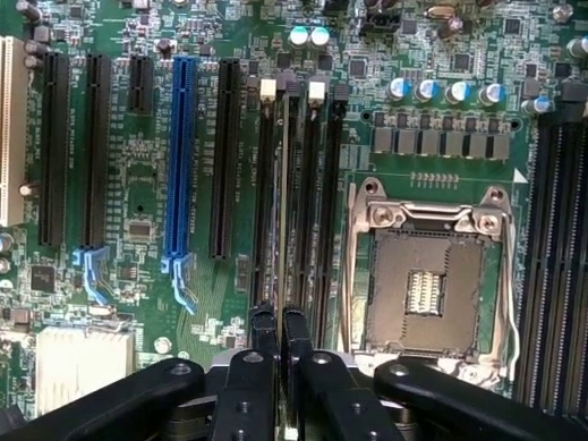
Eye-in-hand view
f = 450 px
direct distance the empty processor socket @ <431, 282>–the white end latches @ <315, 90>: 4 inches
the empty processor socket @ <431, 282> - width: 2 inches
